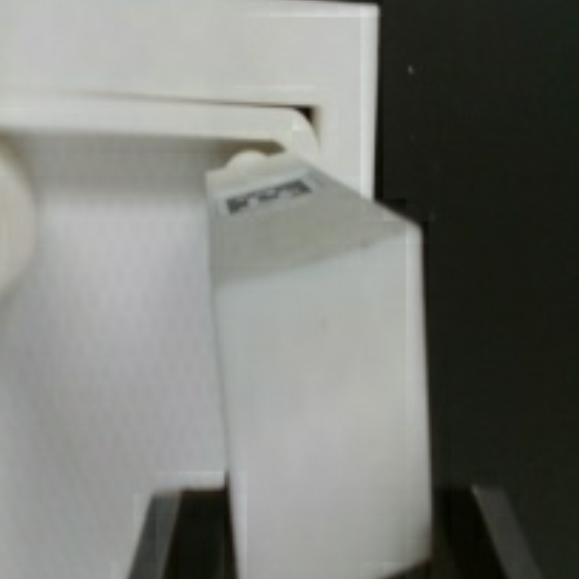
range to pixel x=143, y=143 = 182 millimetres.
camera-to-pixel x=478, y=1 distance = 192 millimetres.
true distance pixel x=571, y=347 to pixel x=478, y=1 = 104 millimetres.
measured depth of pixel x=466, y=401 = 212 millimetres.
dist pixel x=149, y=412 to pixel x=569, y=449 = 201 millimetres.
